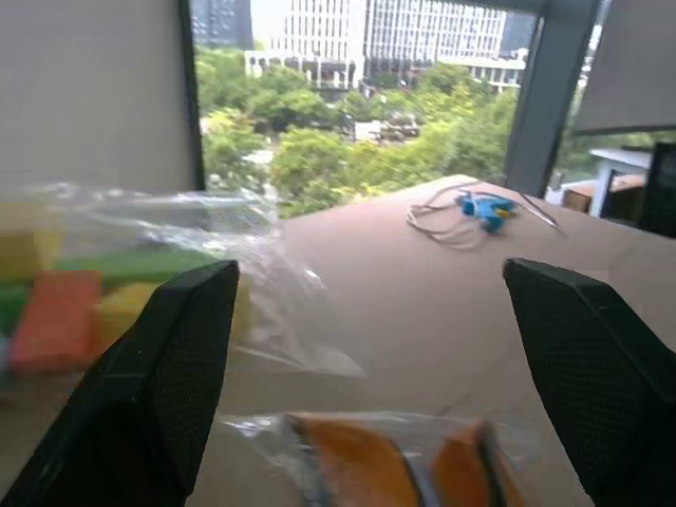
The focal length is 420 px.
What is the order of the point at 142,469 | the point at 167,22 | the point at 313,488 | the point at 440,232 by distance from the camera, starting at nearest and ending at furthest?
the point at 142,469 < the point at 313,488 < the point at 440,232 < the point at 167,22

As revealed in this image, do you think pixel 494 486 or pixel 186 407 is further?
pixel 494 486

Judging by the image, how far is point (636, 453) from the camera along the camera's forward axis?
0.061m

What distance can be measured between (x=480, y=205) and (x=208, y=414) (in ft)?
2.234

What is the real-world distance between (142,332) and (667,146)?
4.087 ft

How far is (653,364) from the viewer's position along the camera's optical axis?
61 millimetres

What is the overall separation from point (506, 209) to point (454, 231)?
0.129m

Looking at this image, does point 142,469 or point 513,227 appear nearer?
point 142,469

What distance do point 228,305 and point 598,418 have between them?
0.074 meters

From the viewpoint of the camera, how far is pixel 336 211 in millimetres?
682

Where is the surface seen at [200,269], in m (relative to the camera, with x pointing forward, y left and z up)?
(0.092, 0.031, -0.003)

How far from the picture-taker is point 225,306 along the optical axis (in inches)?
3.55

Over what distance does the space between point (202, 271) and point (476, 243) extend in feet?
1.834

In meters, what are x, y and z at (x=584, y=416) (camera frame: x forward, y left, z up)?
(0.070, -0.042, -0.028)

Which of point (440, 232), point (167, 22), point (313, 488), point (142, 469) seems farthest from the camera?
point (167, 22)

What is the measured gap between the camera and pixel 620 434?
6.3 cm

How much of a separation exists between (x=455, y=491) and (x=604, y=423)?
0.186 meters

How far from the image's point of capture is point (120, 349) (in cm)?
6.3

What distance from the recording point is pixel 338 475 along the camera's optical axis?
0.743ft

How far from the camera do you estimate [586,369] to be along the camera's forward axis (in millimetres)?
70

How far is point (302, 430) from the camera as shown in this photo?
0.247 meters

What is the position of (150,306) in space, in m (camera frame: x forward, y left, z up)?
(0.071, 0.032, -0.009)
